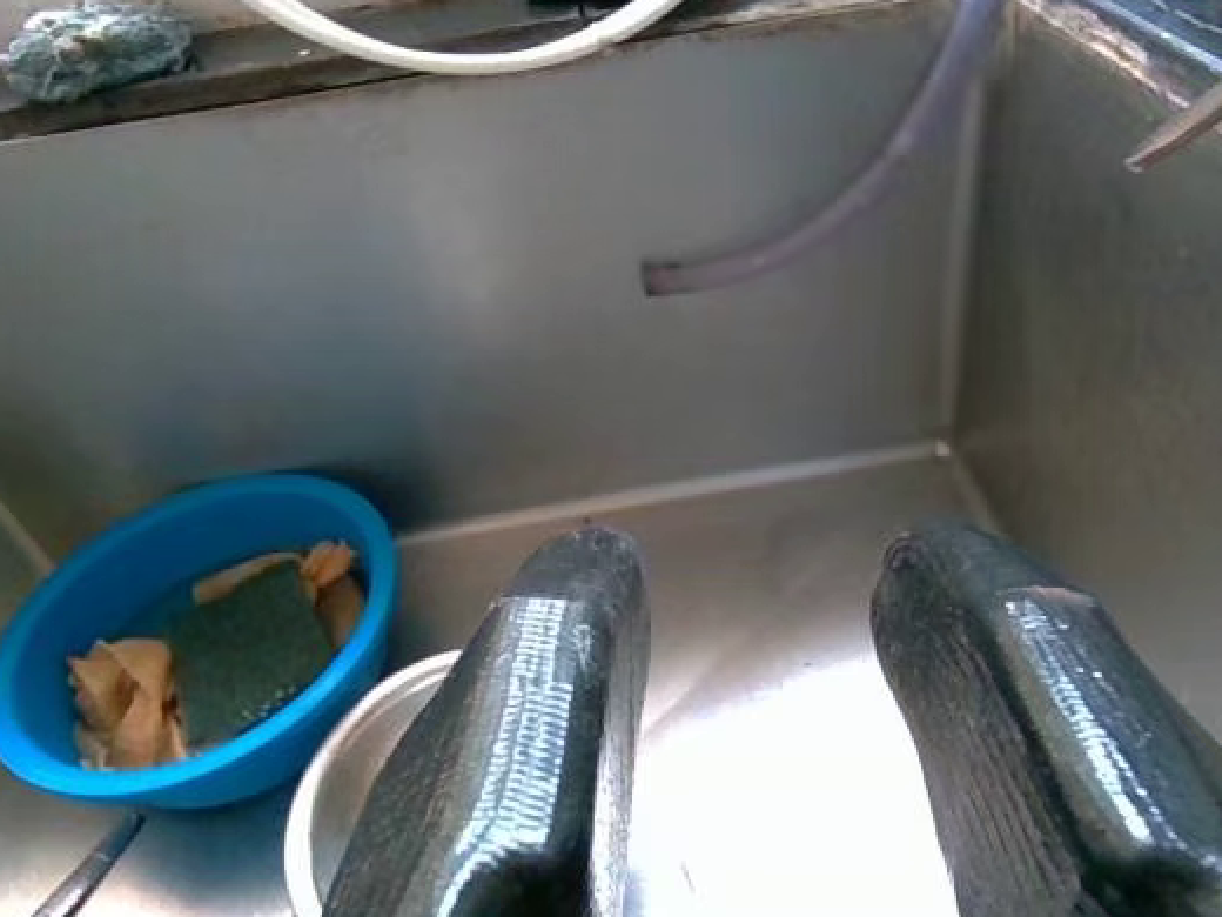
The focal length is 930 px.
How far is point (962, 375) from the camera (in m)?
0.430
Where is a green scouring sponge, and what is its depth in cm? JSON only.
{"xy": [247, 647], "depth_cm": 39.2}
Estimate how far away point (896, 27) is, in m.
0.337
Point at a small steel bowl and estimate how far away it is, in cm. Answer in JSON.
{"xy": [341, 774], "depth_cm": 34.0}
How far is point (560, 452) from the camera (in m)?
0.445
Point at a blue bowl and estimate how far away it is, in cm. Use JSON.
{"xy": [200, 530], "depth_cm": 42.5}
